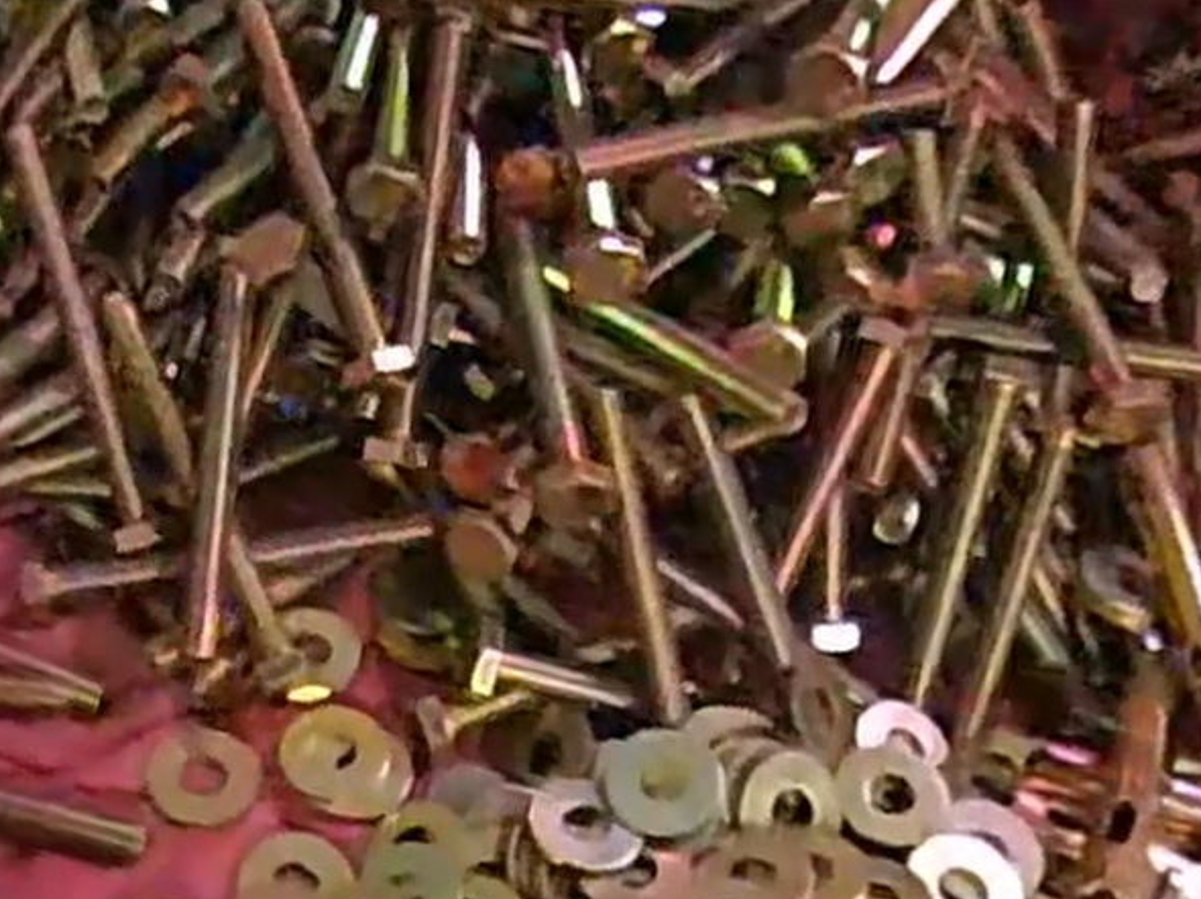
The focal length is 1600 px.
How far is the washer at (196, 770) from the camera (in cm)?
35.6
